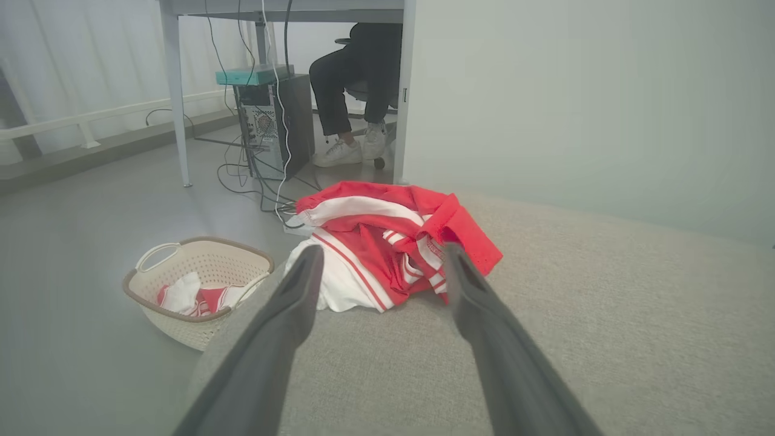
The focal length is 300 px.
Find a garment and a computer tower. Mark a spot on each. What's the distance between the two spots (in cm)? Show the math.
Garment: pixel (385, 224), depth ~ 31.6 cm
Computer tower: pixel (259, 106), depth ~ 121.1 cm
Offset in the image plane ~ 73.5 cm
Depth offset = 121.1 - 31.6 = 89.5 cm
Distance = sqrt(offset in the image plane**2 + depth offset**2) = sqrt(73.5**2 + 89.5**2) = 115.8 cm
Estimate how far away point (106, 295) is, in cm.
89.0
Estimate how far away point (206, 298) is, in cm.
76.2
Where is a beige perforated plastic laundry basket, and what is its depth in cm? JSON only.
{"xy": [227, 262], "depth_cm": 82.1}
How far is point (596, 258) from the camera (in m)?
0.376
